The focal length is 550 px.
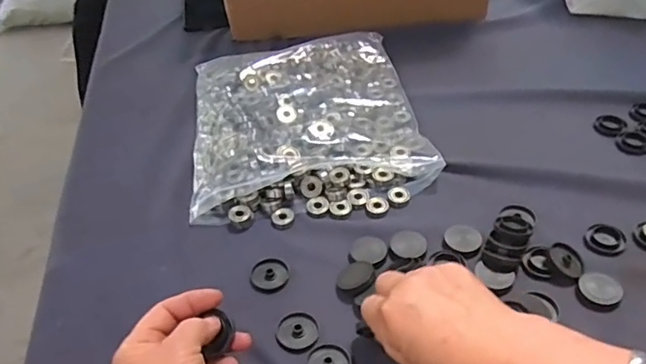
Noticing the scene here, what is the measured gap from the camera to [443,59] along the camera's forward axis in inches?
28.30

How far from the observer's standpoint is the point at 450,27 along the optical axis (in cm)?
77.7

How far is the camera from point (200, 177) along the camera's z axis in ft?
1.85

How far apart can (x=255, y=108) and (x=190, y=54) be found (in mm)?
232

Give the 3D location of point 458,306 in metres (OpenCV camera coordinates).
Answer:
(0.084, 0.077, 0.339)

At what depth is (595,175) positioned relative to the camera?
555mm

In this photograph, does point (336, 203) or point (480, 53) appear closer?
point (336, 203)

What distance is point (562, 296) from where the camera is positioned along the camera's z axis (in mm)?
445

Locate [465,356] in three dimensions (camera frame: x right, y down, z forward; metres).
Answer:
(0.084, 0.102, 0.322)

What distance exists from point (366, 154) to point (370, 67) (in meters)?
0.17

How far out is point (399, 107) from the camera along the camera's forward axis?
63.3cm

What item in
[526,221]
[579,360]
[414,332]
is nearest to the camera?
[579,360]

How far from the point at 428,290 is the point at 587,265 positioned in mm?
195

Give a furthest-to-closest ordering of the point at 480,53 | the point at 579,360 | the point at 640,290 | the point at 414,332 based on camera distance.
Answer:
the point at 480,53
the point at 640,290
the point at 414,332
the point at 579,360

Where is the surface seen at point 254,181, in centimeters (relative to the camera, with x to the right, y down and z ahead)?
(-6.8, 0.0, 54.8)

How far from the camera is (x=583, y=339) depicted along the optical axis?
0.32 metres

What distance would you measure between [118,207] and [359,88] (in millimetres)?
310

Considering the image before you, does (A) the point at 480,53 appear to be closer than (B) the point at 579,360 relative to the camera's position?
No

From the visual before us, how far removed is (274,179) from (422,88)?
0.25 meters

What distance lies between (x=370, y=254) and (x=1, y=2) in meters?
2.56

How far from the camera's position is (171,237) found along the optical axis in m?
0.52

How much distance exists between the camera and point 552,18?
0.84 meters

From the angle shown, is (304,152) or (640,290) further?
(304,152)
